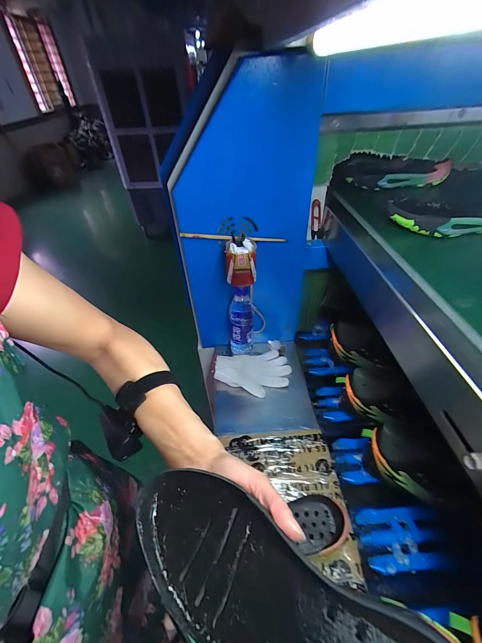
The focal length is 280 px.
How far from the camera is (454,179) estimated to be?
2.512 feet

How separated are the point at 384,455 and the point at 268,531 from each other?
1.331ft

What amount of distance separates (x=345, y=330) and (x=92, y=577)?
659 mm

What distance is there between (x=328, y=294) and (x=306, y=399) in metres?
0.294

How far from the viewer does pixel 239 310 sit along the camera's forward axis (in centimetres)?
72.7

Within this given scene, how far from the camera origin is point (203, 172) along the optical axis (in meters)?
0.987

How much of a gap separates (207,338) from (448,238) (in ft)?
2.004

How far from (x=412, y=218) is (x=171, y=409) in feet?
1.637

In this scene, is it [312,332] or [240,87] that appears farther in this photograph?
[312,332]

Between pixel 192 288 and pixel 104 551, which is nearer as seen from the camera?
pixel 104 551

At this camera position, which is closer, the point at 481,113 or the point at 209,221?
the point at 481,113

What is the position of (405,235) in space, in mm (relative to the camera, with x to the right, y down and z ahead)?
(302, -159, 521)

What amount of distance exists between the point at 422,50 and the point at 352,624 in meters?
0.725

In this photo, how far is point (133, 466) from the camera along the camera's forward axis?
1.736ft

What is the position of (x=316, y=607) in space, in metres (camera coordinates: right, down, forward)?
(0.052, 0.196, 0.194)

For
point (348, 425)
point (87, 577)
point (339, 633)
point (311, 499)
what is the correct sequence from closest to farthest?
1. point (339, 633)
2. point (87, 577)
3. point (311, 499)
4. point (348, 425)

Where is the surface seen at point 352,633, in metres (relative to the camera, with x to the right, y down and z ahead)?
(0.072, 0.200, 0.182)

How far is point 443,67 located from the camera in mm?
541

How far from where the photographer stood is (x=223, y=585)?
8.70 inches

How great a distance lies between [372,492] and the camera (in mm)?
749

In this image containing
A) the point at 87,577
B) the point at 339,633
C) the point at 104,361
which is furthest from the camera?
the point at 104,361

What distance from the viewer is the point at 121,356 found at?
35.7 centimetres

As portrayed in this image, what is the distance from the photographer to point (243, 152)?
0.800 meters
